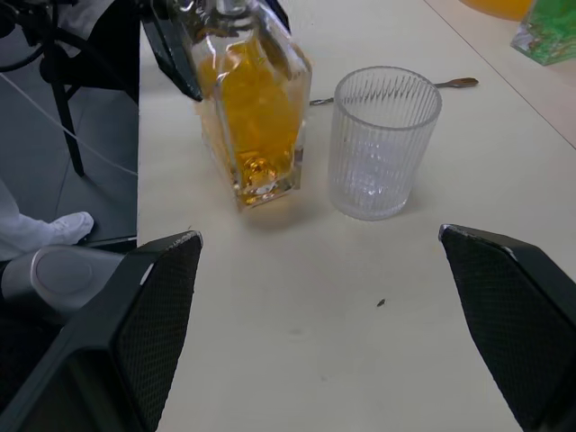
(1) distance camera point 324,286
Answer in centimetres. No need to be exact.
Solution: 24 cm, roughly.
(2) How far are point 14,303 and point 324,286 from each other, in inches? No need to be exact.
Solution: Estimated: 14 in.
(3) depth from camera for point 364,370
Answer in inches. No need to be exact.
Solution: 8 in.
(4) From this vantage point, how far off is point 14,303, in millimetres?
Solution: It's about 372 mm away.
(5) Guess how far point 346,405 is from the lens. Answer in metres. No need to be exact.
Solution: Close to 0.20 m.
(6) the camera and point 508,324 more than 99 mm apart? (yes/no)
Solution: no
